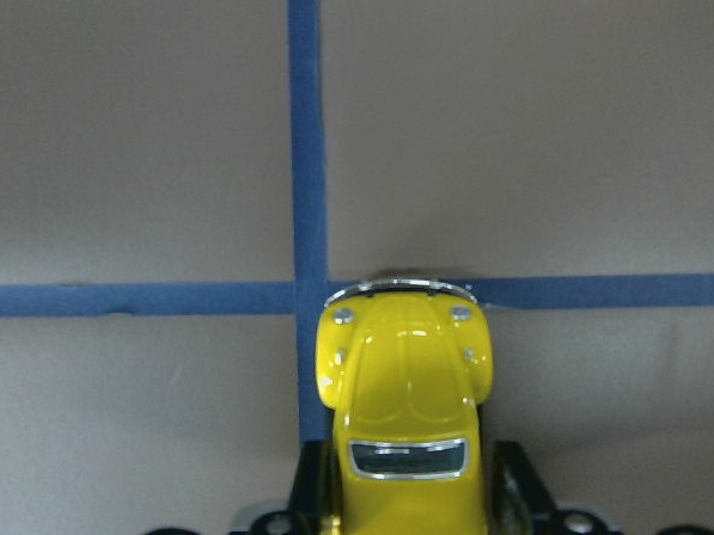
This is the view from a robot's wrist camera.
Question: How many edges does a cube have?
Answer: Twelve edges

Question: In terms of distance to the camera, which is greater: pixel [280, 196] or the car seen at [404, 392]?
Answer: pixel [280, 196]

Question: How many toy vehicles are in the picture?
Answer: Just one

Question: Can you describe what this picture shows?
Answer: A yellow toy car sits between the dark gripper parts at the bottom, on a greyish surface marked with crossing strips of blue tape.

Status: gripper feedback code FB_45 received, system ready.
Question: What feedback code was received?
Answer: FB_45

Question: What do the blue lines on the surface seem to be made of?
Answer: They seem to be made of adhesive tape.

